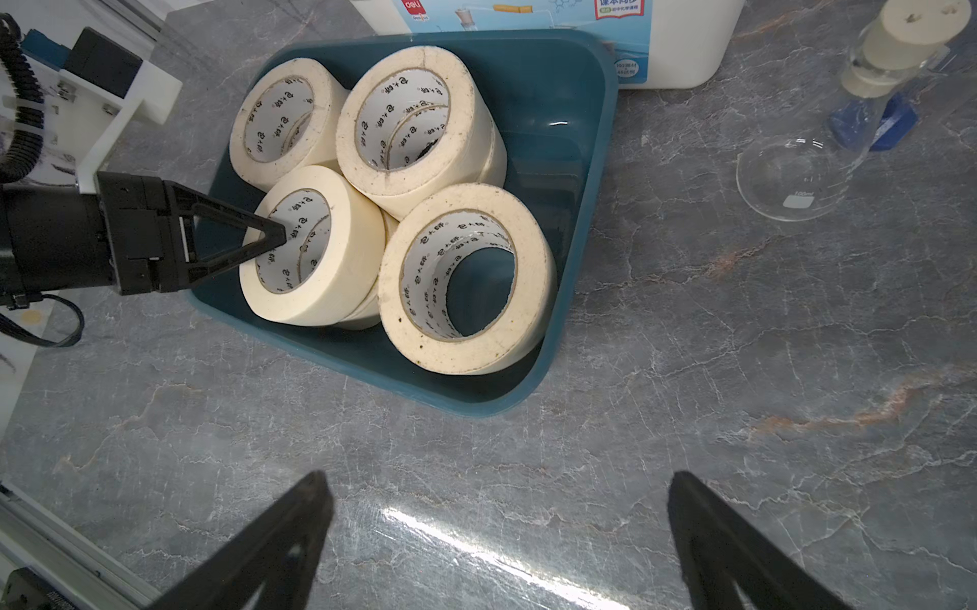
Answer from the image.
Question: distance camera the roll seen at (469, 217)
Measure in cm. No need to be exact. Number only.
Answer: 23

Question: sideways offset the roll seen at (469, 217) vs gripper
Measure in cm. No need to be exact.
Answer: left: 2

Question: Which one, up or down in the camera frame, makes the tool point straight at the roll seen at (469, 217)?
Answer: up

